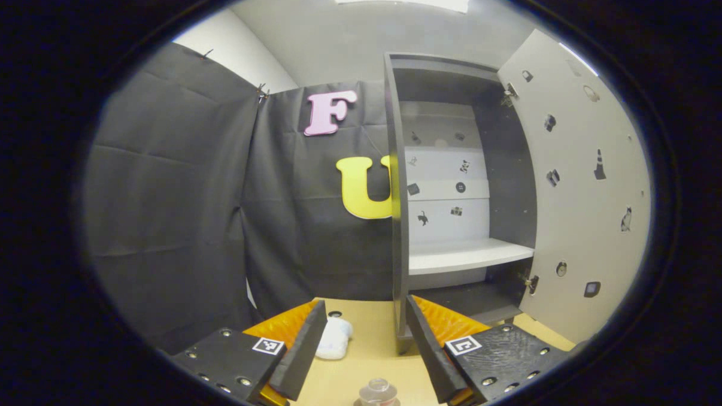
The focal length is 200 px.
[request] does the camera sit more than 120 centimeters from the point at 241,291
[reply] no
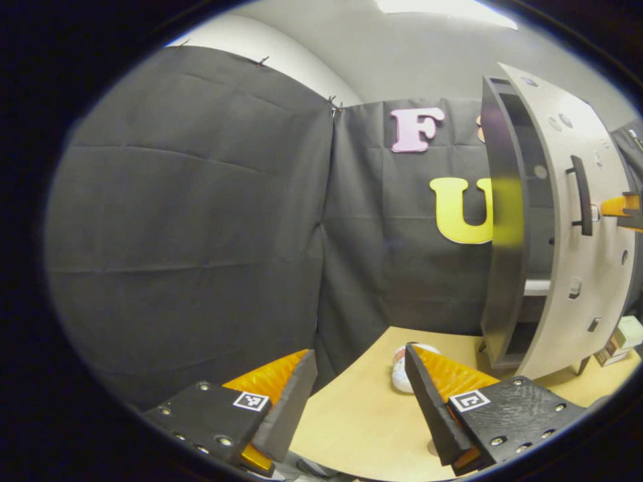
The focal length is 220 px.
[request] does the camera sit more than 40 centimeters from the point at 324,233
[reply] yes
